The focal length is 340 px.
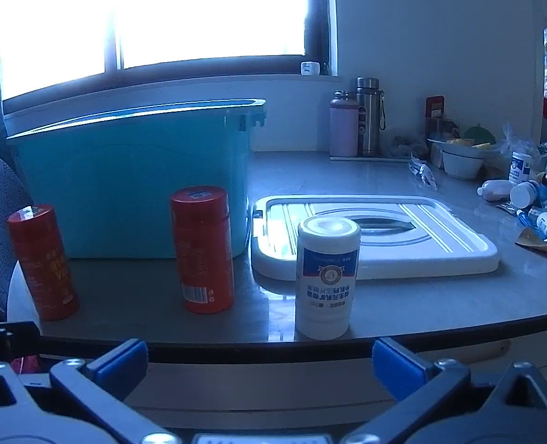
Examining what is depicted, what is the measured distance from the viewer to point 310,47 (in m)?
1.095

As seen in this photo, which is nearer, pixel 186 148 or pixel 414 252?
pixel 186 148

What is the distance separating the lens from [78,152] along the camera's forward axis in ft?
1.097

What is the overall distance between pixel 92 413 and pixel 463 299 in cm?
36.0

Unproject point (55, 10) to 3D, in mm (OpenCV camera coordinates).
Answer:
(-825, -864, 963)

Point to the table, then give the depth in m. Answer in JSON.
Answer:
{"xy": [430, 318], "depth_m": 0.296}

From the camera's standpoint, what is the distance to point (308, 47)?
109.5 cm

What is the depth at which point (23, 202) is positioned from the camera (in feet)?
2.954

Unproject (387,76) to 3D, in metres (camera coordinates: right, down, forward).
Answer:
(0.359, -0.468, 0.992)

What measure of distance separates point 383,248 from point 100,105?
1.003 m

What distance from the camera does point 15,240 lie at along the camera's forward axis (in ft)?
0.827

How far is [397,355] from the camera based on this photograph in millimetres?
104

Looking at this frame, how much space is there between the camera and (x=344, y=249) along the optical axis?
242 millimetres

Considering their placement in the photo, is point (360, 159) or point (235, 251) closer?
point (235, 251)

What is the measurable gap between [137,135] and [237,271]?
184 millimetres

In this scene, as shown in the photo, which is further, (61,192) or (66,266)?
(61,192)

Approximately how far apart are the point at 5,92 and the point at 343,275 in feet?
5.022

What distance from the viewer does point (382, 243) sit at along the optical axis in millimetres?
416
